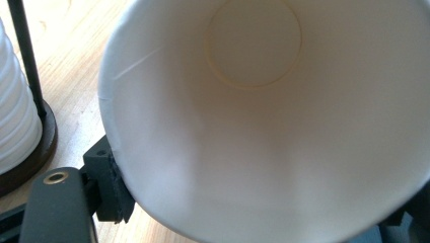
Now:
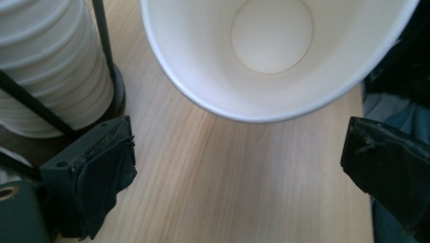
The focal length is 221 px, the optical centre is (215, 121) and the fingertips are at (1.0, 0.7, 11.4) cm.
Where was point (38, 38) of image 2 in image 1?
out of view
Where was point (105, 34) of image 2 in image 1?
[32, 65]
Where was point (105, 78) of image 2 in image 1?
[31, 115]
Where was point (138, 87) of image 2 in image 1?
[74, 127]
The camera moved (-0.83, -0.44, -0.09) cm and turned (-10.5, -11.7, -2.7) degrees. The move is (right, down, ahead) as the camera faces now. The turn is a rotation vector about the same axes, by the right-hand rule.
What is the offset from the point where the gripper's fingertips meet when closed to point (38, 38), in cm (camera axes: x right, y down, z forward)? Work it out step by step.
Match in image 1: out of view, so can't triangulate
Depth ~ 10.2 cm
Right of the camera = (x - centre x) * depth / focal length = (38 - 215) * 10.2 / 221 = -8.2 cm
Down from the camera = (y - centre y) * depth / focal length = (38 - 121) * 10.2 / 221 = -3.8 cm
From the fingertips = (right, down, depth) - fingertips = (-8.2, -3.8, 10.2) - (1.0, 0.7, 11.4) = (-9.2, -4.5, -1.2) cm
Between the fingers? no
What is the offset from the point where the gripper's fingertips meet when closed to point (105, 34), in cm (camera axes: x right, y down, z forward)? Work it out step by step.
Match in image 1: (32, 65)
Lens distortion: small, but the parallax is too slight for a reliable depth
Depth ~ 16.4 cm
Right of the camera = (x - centre x) * depth / focal length = (105 - 215) * 16.4 / 221 = -8.2 cm
Down from the camera = (y - centre y) * depth / focal length = (34 - 121) * 16.4 / 221 = -6.5 cm
From the fingertips = (right, down, depth) - fingertips = (-8.2, -6.5, 16.4) - (1.0, 0.7, 11.4) = (-9.2, -7.2, 5.0) cm
Between the fingers? no
